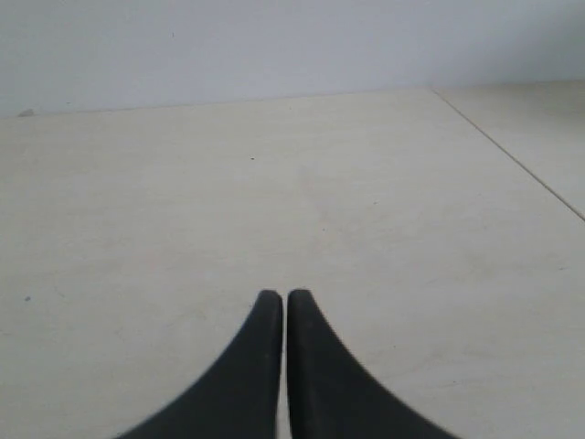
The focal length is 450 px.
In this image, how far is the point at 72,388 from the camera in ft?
0.93

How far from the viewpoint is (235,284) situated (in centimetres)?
35.6

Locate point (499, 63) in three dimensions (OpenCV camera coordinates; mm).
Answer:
(325, -215, 709)

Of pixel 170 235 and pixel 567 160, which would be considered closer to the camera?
pixel 170 235

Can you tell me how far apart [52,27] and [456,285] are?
55.5cm

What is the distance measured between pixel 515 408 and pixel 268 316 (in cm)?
24.1

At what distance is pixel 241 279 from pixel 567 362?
0.765ft

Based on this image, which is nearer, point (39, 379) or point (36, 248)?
point (39, 379)

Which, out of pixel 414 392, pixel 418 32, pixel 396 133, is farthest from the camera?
pixel 418 32

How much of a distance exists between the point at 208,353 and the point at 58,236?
0.20 metres

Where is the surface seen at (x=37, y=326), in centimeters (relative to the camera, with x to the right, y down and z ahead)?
(-18.0, 8.8, 32.4)

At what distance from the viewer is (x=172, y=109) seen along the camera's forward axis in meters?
0.64

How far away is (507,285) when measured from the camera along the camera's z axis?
354mm

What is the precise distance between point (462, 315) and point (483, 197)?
17.0cm

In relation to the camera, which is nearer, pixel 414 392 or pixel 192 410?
pixel 192 410

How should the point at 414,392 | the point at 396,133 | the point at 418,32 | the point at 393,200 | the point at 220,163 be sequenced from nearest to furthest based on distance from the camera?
the point at 414,392 < the point at 393,200 < the point at 220,163 < the point at 396,133 < the point at 418,32

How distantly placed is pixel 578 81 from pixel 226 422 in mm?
852

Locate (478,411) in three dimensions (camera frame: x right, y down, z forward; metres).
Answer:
(0.111, 0.124, 0.270)

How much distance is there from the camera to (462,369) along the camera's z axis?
0.961 feet

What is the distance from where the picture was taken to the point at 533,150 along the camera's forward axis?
0.54 m

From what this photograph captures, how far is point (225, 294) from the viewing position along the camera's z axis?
34.7cm

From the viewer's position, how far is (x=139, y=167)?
508 millimetres

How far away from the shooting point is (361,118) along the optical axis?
2.035ft
